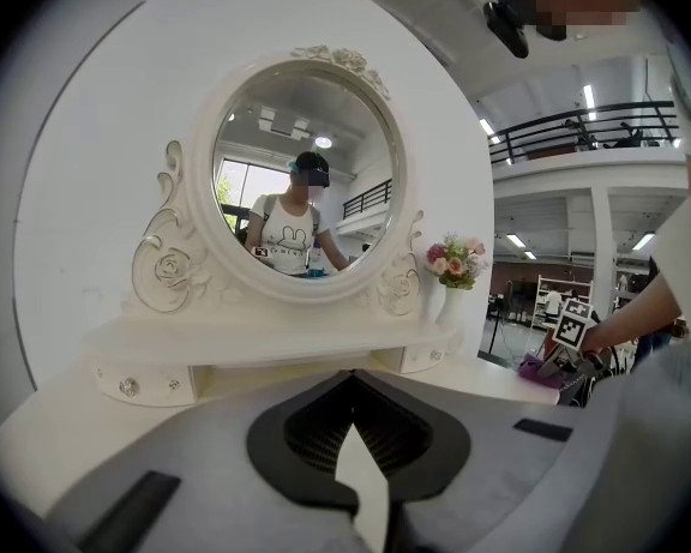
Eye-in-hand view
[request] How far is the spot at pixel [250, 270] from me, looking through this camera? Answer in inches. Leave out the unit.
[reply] 11.9
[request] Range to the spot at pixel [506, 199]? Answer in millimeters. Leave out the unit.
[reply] 2142
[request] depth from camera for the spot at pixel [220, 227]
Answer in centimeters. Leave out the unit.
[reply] 27.0
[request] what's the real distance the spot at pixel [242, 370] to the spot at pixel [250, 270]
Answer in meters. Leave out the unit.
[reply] 0.196
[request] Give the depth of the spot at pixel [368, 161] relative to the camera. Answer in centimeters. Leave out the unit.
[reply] 45.6
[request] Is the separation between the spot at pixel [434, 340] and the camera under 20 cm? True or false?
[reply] False.
